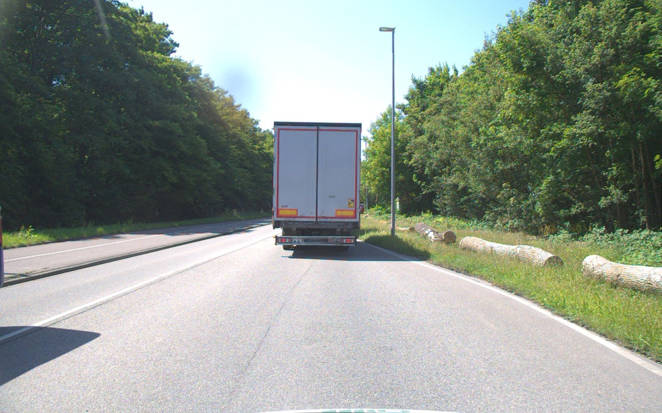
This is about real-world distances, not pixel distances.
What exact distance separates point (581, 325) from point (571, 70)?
1366 centimetres

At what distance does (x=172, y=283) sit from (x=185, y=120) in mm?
35519

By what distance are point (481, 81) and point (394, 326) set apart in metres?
30.7

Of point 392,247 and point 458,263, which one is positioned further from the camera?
point 392,247

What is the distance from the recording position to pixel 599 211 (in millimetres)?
21895

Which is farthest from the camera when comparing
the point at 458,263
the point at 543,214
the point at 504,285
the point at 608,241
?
the point at 543,214

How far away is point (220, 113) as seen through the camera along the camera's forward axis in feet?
214

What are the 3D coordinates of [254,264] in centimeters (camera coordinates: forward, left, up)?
(1417, 209, -150)

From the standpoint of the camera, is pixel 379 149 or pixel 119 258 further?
pixel 379 149

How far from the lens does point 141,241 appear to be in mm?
24065

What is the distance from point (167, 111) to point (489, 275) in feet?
108

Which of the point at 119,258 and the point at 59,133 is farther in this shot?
the point at 59,133

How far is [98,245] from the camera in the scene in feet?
70.9

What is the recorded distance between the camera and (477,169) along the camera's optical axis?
1101 inches

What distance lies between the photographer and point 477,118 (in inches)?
1146

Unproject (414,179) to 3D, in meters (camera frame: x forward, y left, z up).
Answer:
(50.03, -7.06, 1.99)

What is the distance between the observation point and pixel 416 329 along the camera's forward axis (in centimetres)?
686

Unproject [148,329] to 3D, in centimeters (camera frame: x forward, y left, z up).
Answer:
(692, 233, -150)

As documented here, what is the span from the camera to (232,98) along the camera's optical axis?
75040 millimetres

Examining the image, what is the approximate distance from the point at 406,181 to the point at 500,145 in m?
26.9

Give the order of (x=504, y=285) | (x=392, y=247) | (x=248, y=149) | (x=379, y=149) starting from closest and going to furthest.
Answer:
(x=504, y=285) < (x=392, y=247) < (x=379, y=149) < (x=248, y=149)

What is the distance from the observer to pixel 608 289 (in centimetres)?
891

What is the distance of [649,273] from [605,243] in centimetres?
795
